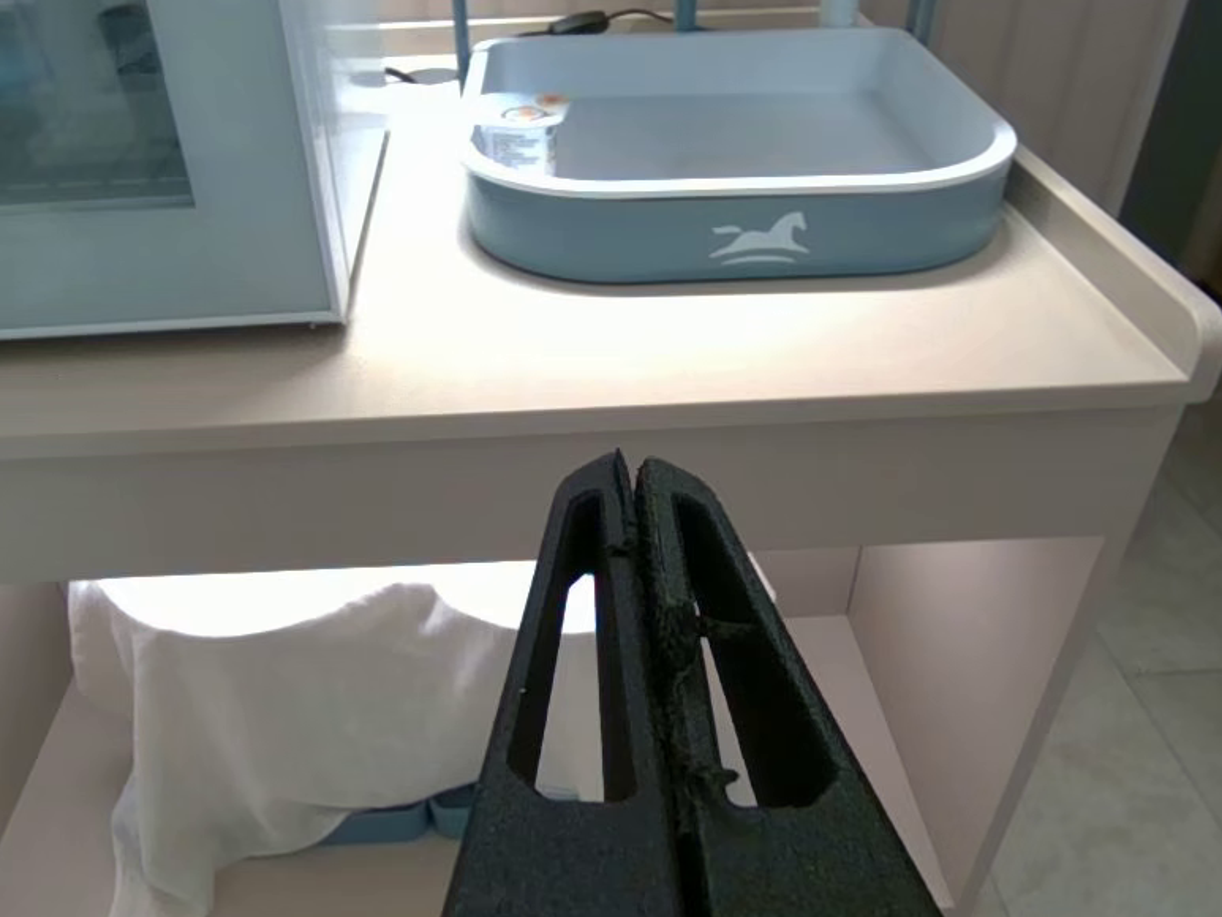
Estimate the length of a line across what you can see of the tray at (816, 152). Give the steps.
True span ≈ 32.0 cm
Edges: (467, 163), (1015, 146)
Span in pixels = √((1015 - 467)² + (163 - 146)²) = 548 px
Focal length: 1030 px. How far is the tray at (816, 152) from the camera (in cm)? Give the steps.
Distance from the camera = focal length × true span / span in pixels = 1030 × 32.0 / 548 = 60.1 cm
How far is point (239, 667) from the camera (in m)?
0.76
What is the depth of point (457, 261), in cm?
62.2
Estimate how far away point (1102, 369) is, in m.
0.51
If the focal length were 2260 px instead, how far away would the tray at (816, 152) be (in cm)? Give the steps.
Distance from the camera = focal length × true span / span in pixels = 2260 × 32.0 / 548 = 132.0 cm
